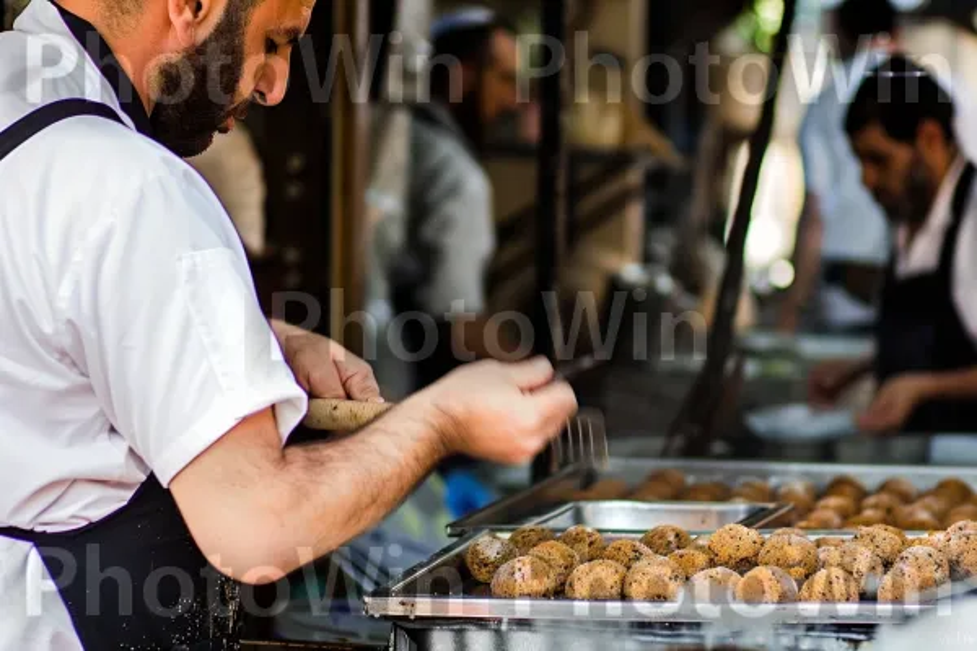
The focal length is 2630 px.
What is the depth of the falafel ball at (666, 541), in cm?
229.2
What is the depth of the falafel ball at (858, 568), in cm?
215.8
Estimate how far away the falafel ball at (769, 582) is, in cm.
208.7
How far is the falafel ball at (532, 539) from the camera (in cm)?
232.3
